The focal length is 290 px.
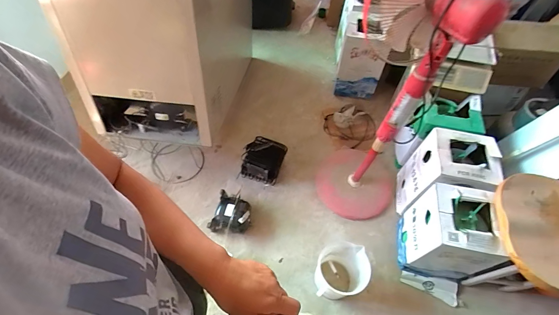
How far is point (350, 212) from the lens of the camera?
1457mm

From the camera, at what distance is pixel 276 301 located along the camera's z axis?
38.9cm

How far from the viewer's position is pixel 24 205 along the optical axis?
0.185 meters

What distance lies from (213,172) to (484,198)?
3.975 feet

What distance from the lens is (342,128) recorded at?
5.620 ft

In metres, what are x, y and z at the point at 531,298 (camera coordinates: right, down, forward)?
(1.058, 0.591, 1.231)

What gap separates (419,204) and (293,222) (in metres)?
0.578

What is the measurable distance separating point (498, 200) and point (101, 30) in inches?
64.75

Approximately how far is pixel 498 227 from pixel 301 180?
2.813ft

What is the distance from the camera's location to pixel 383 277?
4.362ft

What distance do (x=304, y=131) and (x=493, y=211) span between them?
0.988 meters

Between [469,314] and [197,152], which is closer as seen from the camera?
[469,314]

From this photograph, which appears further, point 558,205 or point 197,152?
point 197,152

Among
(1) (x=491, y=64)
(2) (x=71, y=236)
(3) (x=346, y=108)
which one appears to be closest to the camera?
(2) (x=71, y=236)

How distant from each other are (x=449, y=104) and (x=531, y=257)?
721mm

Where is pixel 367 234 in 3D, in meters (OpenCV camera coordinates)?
(0.425, 0.373, 1.419)

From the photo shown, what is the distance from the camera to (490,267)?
1.060 metres

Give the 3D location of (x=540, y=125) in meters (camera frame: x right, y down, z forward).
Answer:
(1.166, -0.144, 1.311)

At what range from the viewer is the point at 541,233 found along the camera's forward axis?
984mm

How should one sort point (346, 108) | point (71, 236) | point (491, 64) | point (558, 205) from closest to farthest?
1. point (71, 236)
2. point (558, 205)
3. point (491, 64)
4. point (346, 108)

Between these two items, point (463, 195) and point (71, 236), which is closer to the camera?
point (71, 236)

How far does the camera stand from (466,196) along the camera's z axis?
1.080 meters

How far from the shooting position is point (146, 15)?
107.6 cm
